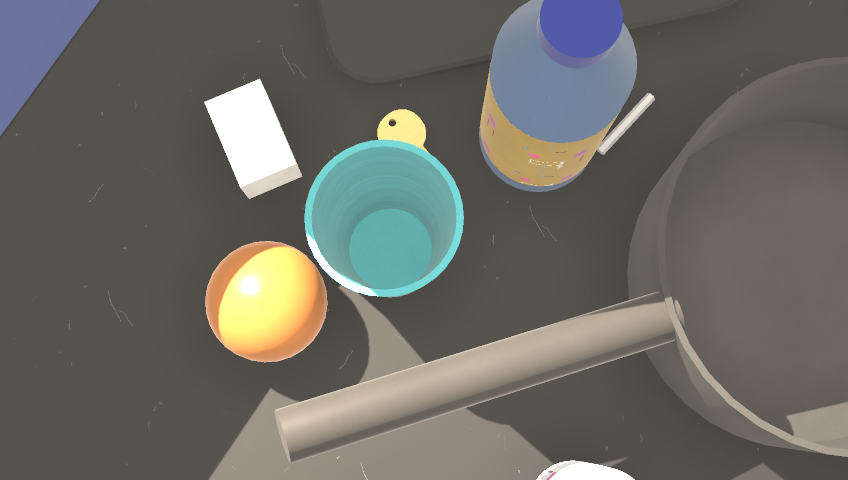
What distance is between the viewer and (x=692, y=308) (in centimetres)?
60.9

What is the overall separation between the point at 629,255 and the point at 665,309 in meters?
0.099

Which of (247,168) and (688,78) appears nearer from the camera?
(247,168)

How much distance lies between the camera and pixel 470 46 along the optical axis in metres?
0.623

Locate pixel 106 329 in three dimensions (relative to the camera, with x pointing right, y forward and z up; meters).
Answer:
(-0.156, 0.612, -0.044)

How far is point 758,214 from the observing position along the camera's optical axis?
24.25 inches

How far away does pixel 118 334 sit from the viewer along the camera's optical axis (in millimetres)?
612

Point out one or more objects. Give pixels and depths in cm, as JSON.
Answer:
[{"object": "ball", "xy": [266, 301], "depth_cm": 55.7}, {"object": "bottle", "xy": [554, 90], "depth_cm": 47.7}]

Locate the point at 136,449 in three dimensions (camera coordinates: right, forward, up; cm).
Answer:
(-13.9, 60.3, -10.1)

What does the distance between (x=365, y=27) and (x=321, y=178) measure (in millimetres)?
130

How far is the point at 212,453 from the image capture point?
0.603 m

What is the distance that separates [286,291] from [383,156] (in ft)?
0.254

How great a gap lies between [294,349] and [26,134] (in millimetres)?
182

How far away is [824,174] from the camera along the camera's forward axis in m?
0.619

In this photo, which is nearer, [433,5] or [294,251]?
[294,251]

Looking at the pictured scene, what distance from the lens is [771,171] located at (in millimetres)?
619

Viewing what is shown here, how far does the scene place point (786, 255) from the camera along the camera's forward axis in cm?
61.3
